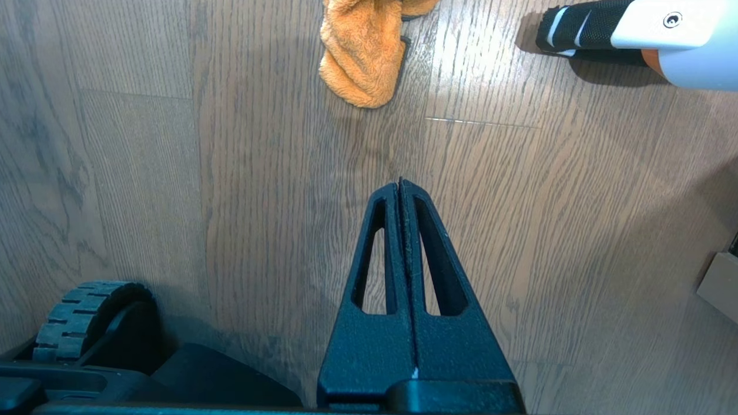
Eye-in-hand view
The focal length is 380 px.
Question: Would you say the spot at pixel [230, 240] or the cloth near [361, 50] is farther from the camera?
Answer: the spot at pixel [230, 240]

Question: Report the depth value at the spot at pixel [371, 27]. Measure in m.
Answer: approximately 0.32 metres

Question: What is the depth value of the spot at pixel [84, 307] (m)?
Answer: approximately 0.39 metres

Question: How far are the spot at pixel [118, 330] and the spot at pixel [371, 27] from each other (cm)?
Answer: approximately 42 centimetres

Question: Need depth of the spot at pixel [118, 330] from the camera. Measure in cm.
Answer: approximately 42 centimetres

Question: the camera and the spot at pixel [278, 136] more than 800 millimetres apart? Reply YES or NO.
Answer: NO

